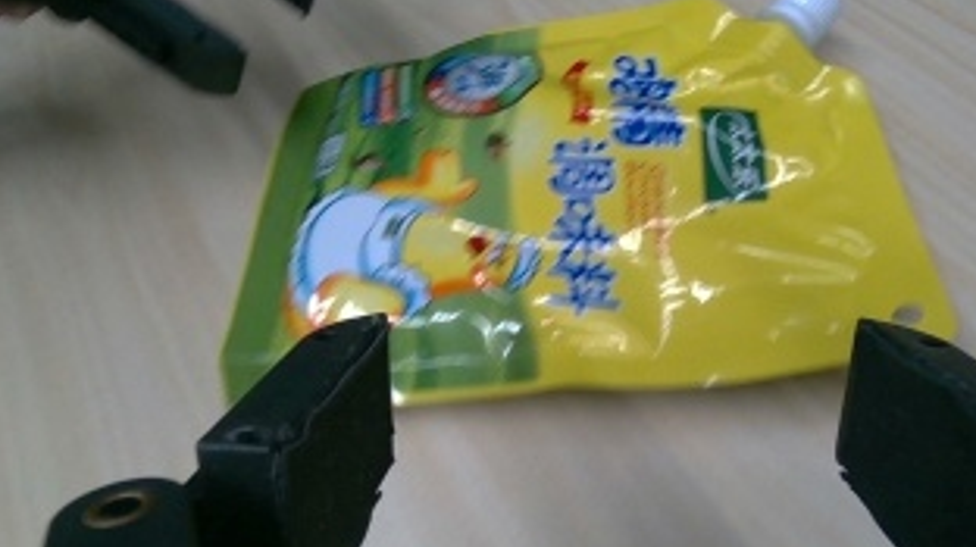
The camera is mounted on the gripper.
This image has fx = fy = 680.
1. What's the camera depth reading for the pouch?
I'd estimate 0.204 m.
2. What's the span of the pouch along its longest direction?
It's 0.205 m long.
